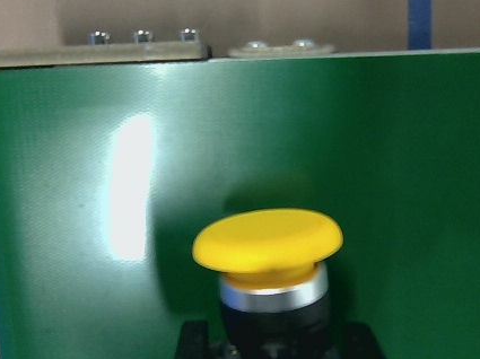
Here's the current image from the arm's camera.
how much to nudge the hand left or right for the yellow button 0.6 cm left
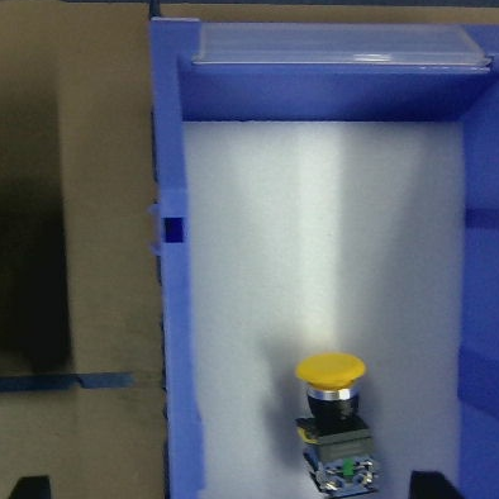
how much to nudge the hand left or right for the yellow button 7.3 cm right
